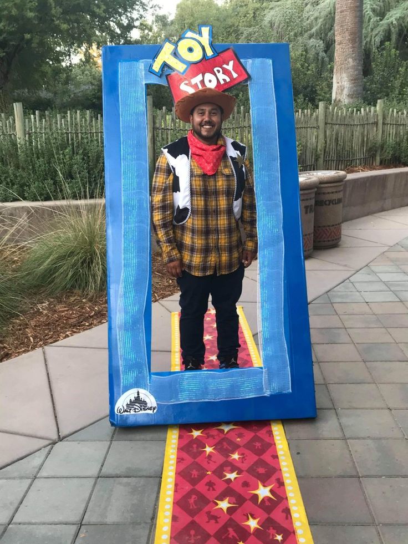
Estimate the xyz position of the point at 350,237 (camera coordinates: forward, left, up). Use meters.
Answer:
(7.88, -2.39, 0.57)

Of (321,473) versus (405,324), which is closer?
(321,473)

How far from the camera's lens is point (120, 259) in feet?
9.61

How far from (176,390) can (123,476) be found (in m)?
0.58

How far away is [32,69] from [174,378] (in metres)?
25.9

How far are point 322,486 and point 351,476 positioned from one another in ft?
0.58

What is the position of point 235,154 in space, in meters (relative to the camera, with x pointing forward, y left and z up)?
(2.94, -0.19, 0.71)

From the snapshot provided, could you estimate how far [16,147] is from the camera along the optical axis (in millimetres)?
7359

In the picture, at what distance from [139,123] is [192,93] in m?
0.38

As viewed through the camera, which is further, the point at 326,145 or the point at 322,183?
the point at 326,145

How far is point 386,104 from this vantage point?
15.6m

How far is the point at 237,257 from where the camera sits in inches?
121

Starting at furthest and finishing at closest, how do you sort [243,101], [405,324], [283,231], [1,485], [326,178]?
[243,101] > [326,178] > [405,324] > [283,231] > [1,485]

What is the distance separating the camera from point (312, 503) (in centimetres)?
236

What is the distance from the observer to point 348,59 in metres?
13.6

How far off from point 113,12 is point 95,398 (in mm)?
26177

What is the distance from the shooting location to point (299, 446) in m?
2.80

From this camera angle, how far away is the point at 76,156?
23.3ft

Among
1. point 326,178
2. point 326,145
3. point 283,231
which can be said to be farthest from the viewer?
point 326,145

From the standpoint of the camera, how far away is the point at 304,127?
9.04 meters

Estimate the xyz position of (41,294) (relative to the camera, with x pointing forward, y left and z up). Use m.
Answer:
(5.13, 1.72, -0.24)

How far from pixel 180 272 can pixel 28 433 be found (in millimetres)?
1359

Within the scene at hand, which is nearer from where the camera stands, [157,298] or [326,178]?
[157,298]
